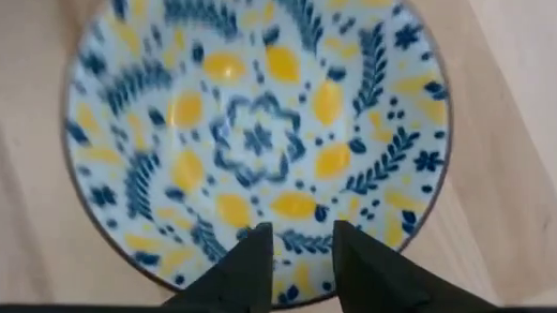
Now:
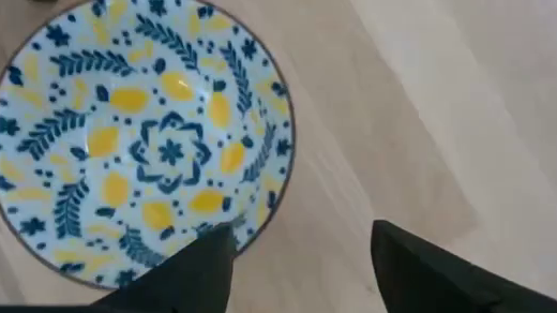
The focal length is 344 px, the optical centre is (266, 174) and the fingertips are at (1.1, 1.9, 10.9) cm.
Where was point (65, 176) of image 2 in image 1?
[138, 142]
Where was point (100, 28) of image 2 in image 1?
out of view
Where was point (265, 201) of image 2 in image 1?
[397, 221]
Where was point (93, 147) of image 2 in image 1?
[174, 114]
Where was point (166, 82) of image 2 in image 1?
[272, 56]
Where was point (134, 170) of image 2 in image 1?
[211, 152]
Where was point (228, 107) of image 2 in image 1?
[340, 102]
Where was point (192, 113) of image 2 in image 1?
[292, 99]
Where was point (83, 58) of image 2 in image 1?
[193, 5]
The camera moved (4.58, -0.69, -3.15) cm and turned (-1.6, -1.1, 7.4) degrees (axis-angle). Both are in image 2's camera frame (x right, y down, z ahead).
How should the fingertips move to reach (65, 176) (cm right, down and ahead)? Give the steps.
In image 1: (138, 142)
Lens distortion: small
With the camera's turn undone = (138, 142) rotated by (1.6, 1.1, -7.4) degrees = (142, 149)
Parallax in x = 142 - 65 = 77 px
Pixels from centre = 142 - 266 = -124 px
Depth = (focal length * move right - pixels from centre * move ahead) / parallax = (344 * 4.58 - (-124) * (-3.15)) / 77 = (1575.52 - 390.6) / 77 = 1184.92 / 77 = 15.4 cm
Right of the camera = (x - centre x) * depth / focal length = (65 - 266) * 15.4 / 344 = -9.0 cm
Down from the camera = (y - centre y) * depth / focal length = (176 - 174) * 15.4 / 344 = 0.1 cm
From the fingertips = (right, down, depth) - fingertips = (-9.0, 0.1, 15.4) - (1.1, 1.9, 10.9) = (-10.1, -1.8, 4.5) cm
Between the fingers? no
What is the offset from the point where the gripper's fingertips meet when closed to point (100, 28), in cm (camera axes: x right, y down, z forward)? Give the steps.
In image 1: out of view, so can't triangulate
Depth ≈ 14.4 cm
Right of the camera ≈ -7.1 cm
Down from the camera ≈ -6.2 cm
From the fingertips = (right, down, depth) - fingertips = (-7.1, -6.2, 14.4) - (1.1, 1.9, 10.9) = (-8.2, -8.1, 3.5) cm
Between the fingers? no
